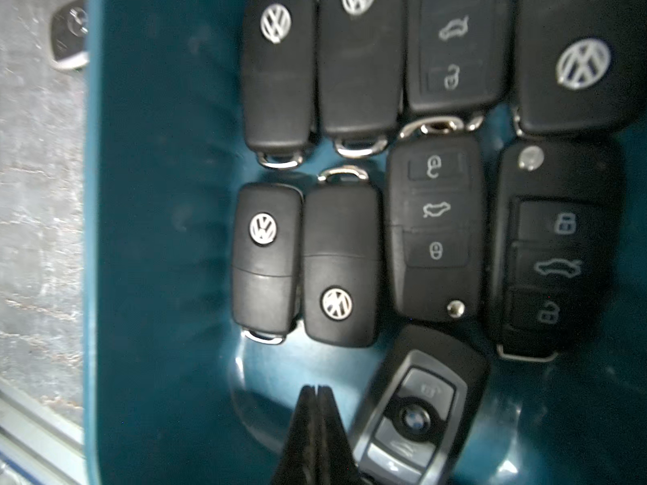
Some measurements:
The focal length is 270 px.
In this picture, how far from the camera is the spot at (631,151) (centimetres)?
8.3 centimetres

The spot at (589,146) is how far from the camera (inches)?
3.2 inches

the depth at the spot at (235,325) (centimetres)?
13.7 centimetres

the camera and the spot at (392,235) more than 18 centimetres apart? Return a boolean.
false

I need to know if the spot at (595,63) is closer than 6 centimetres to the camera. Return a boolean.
false

